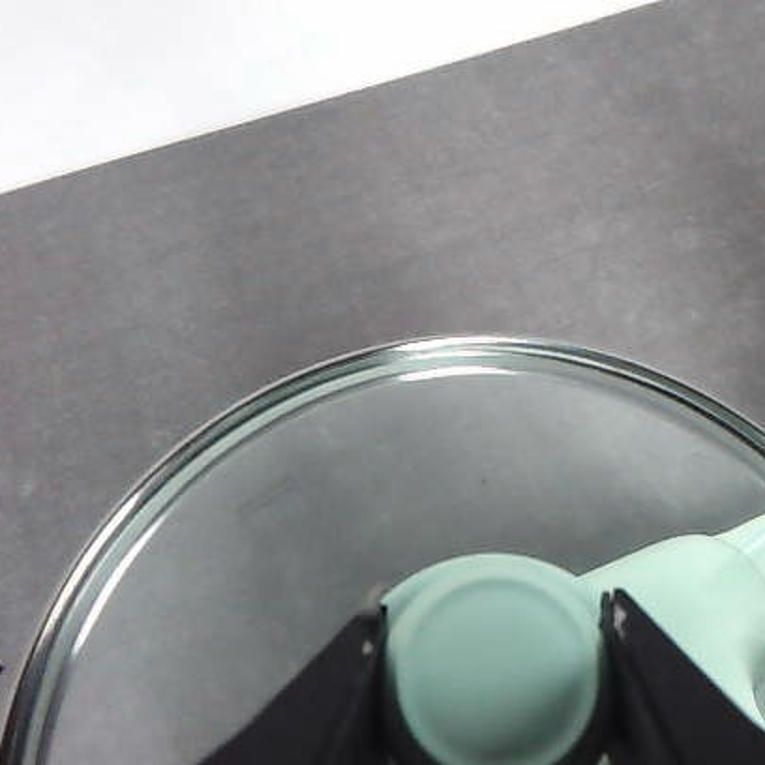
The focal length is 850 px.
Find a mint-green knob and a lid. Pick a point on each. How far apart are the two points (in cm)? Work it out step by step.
Mint-green knob: at (492, 644), depth ≈ 10.5 cm
Lid: at (542, 458), depth ≈ 41.7 cm
Gap in the image plane ≈ 2.5 cm
Depth gap = 41.7 - 10.5 = 31.2 cm
Distance = √(gap in the image plane² + depth gap²) = √(2.5² + 31.2²) = 31.3 cm
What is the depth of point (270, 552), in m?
0.383
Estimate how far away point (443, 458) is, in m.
0.411
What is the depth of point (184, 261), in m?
0.489
